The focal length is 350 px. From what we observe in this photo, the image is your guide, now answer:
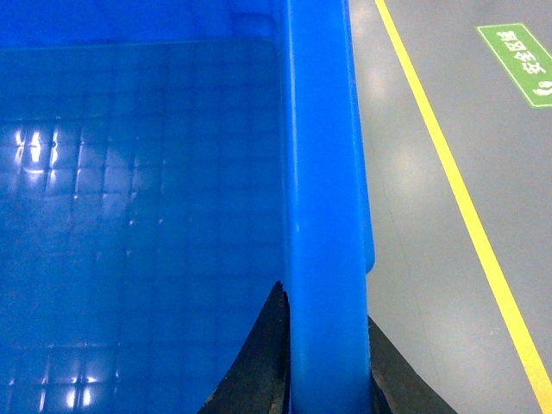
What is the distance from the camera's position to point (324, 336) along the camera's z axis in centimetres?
7.1

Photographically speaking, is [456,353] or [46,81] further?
[456,353]

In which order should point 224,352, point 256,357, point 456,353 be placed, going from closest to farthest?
point 256,357
point 224,352
point 456,353

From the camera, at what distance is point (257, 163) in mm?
255

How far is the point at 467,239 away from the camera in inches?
49.96

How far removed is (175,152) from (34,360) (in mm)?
166

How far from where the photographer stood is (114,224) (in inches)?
9.59

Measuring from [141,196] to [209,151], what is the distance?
0.059 metres

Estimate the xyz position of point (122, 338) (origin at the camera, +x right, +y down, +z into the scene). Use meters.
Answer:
(-0.105, 0.082, 0.224)

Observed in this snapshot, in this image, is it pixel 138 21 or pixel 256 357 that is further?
pixel 138 21

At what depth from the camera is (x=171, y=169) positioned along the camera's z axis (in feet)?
0.833

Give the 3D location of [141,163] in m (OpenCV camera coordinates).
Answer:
(-0.106, -0.038, 0.256)

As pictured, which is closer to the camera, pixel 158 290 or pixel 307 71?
pixel 307 71

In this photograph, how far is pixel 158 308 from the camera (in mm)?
228

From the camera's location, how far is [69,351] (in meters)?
0.222

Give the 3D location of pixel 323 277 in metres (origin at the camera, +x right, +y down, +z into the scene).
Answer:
(0.009, 0.013, 0.074)

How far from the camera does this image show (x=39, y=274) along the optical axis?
0.768ft

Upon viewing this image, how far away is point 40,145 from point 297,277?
27.3cm

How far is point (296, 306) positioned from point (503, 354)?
4.253 ft

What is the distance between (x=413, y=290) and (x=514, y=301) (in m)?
0.350

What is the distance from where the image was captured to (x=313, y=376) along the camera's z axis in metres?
0.069

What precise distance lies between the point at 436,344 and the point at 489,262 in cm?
37.9

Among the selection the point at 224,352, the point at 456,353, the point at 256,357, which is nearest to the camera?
the point at 256,357
